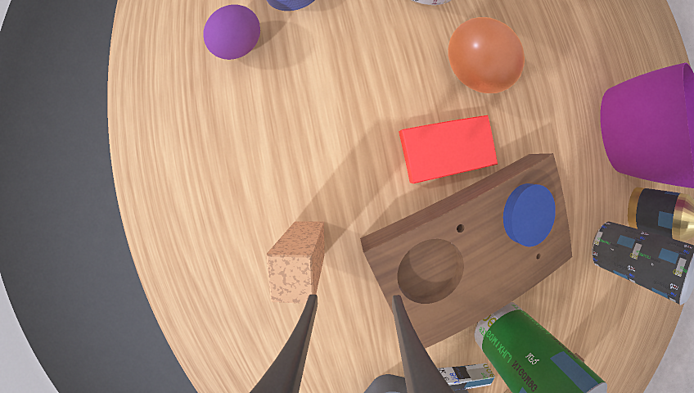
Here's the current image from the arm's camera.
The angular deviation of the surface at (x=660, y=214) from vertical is 0°.
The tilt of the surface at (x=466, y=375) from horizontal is 90°.
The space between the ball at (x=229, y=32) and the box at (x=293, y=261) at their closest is 127 millimeters.
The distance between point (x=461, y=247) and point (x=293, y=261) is 110 millimeters.
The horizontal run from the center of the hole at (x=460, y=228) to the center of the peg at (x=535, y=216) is 56 millimeters.
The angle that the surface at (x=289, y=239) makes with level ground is 90°.
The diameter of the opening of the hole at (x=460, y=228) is 6 millimeters.
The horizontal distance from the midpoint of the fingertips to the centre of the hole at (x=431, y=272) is 55 millimeters.
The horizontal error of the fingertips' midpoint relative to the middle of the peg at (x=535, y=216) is 129 millimeters.
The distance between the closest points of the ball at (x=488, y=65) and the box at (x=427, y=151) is 17 millimeters.
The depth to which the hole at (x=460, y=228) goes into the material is 8 millimeters.
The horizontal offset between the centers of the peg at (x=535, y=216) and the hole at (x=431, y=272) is 83 millimeters.
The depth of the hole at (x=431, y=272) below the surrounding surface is 12 millimeters.
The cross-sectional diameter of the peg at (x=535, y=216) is 44 millimeters.
